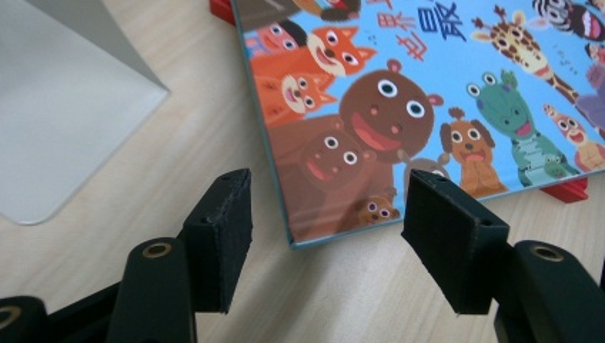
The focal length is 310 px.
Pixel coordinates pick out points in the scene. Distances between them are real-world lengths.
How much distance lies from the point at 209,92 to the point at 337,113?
0.075m

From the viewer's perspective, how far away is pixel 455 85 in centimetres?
15.3

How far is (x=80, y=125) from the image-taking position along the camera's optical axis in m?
0.145

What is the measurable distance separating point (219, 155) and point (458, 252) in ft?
0.383

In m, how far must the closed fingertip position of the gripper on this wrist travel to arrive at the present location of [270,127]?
0.035

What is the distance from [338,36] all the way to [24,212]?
0.158 metres

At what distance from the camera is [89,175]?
13.8 centimetres

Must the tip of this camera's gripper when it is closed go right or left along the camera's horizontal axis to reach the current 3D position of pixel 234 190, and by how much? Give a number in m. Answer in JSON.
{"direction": "left", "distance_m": 0.028}

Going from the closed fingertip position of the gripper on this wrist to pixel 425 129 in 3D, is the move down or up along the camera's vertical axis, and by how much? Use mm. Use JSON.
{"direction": "up", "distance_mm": 26}

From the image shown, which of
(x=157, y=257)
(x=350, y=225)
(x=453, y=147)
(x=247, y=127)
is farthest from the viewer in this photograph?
(x=247, y=127)

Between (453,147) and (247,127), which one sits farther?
(247,127)

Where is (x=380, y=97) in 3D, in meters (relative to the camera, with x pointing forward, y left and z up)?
(0.140, -0.035, 0.033)

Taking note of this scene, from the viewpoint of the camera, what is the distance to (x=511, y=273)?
0.063m

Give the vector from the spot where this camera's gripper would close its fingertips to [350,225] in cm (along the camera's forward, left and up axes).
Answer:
(0.2, -0.8, -1.2)

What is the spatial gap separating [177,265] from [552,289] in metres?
0.068

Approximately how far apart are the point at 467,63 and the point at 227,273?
0.519ft

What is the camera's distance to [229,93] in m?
0.167

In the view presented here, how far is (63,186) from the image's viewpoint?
5.30 inches

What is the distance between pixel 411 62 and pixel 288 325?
0.446 ft

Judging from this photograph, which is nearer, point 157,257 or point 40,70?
point 157,257

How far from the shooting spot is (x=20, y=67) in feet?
0.484

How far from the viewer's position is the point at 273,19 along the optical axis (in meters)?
0.146

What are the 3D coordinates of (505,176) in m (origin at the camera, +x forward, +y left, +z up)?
(0.138, -0.091, -0.002)

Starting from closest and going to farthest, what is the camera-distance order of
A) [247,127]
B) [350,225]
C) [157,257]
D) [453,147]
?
[157,257], [350,225], [453,147], [247,127]

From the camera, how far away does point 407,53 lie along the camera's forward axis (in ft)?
0.506

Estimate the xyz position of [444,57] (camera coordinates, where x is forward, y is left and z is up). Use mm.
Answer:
(159, -73, 59)
